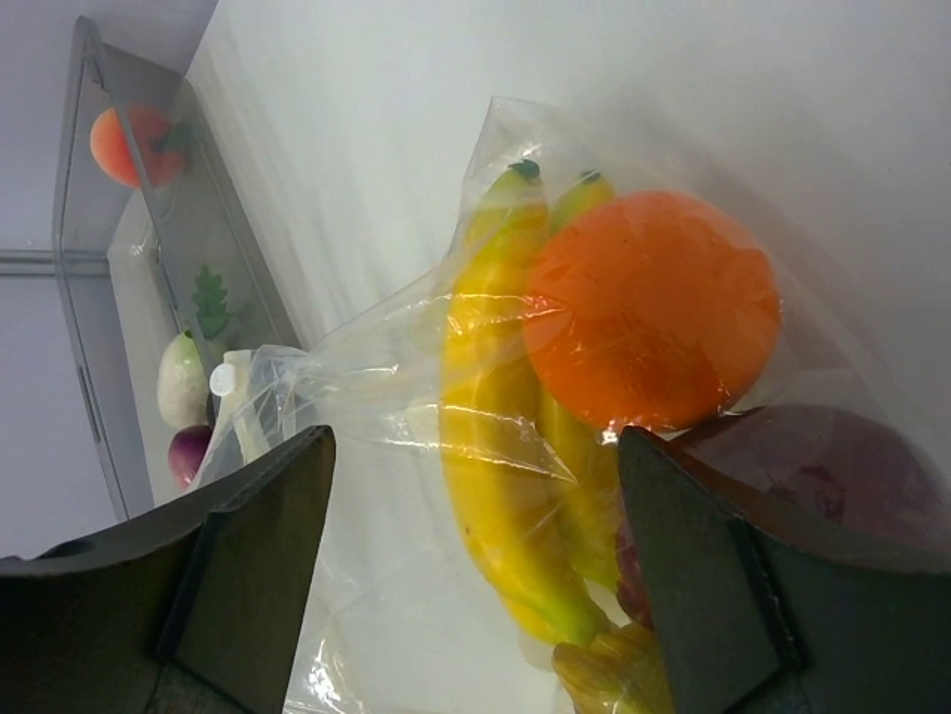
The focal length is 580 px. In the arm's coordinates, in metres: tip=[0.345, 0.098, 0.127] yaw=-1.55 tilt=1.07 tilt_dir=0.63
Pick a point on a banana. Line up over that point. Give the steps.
Banana: pixel (586, 461)
Spot straight below the gripper: (556, 423)
Gap right in the image ~ 0.008 m
Gap up in the image ~ -0.011 m
Image right, in the arm's axes = (cos(yaw), sin(yaw)) = (cos(-1.55), sin(-1.55)) = (0.021, -1.000)
Image up, in the arm's axes = (-sin(yaw), cos(yaw)) = (1.000, 0.021)
Move = gap right * image right + gap up * image up = 0.008 * (0.021, -1.000) + (-0.011) * (1.000, 0.021) = (-0.011, -0.008) m
Goal = tip + move = (0.345, 0.098) + (-0.011, -0.008) = (0.334, 0.090) m
Length of the move = sqrt((-0.011)**2 + (-0.008)**2) = 0.014 m
Lined up before moving (within 0.02 m)? 0.014 < 0.02, so yes
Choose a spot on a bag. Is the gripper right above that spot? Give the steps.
Bag: pixel (596, 301)
Spot straight below the gripper: (556, 423)
Gap right in the image ~ 0.018 m
Gap up in the image ~ 0.035 m
Image right, in the arm's axes = (cos(yaw), sin(yaw)) = (cos(-1.55), sin(-1.55)) = (0.021, -1.000)
Image up, in the arm's axes = (-sin(yaw), cos(yaw)) = (1.000, 0.021)
Move = gap right * image right + gap up * image up = 0.018 * (0.021, -1.000) + 0.035 * (1.000, 0.021) = (0.035, -0.017) m
Goal = tip + move = (0.345, 0.098) + (0.035, -0.017) = (0.380, 0.081) m
Length of the move = sqrt(0.035**2 + (-0.017)**2) = 0.039 m
Lined up (within 0.02 m)? 0.039 >= 0.02, so no
